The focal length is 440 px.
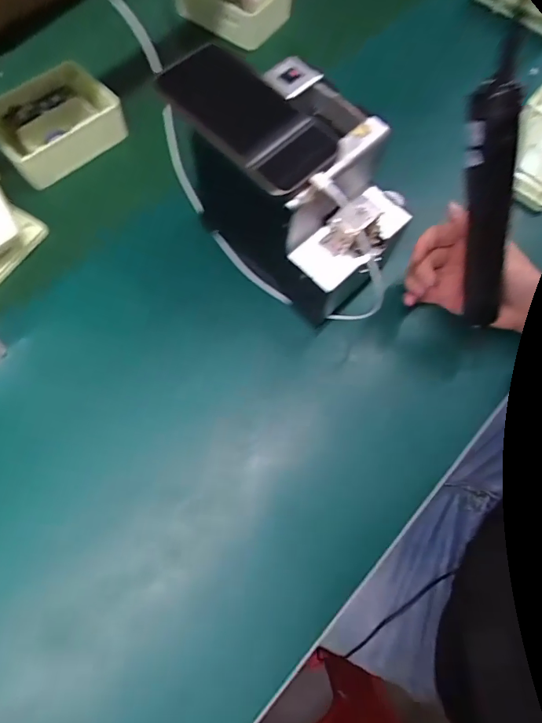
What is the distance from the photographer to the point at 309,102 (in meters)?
0.41

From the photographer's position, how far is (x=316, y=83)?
400 millimetres

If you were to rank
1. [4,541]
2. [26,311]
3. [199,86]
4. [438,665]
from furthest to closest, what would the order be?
[26,311], [438,665], [4,541], [199,86]

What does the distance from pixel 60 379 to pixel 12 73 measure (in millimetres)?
570

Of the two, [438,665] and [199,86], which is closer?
[199,86]

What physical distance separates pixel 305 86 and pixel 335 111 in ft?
0.13

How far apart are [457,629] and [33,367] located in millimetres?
550

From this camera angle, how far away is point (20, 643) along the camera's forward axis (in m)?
0.41

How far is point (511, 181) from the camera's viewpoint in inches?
13.86

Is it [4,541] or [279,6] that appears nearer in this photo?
[4,541]

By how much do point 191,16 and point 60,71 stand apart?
226 mm

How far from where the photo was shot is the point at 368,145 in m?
0.38

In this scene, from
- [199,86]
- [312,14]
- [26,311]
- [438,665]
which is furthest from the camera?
[312,14]

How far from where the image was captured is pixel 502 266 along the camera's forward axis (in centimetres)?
41.3

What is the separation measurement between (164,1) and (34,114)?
27.7cm

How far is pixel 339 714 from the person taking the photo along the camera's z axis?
0.69m

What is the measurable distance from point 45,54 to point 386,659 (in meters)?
0.97

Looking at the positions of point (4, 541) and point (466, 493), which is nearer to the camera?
point (4, 541)

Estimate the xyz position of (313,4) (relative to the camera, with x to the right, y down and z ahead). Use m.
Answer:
(0.071, -0.605, 0.746)

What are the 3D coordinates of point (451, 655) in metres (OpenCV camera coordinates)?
(0.200, 0.325, 0.488)

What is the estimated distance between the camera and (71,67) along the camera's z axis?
0.54 metres

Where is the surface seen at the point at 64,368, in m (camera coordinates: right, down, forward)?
(-0.229, 0.007, 0.487)

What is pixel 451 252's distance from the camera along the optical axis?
455 millimetres
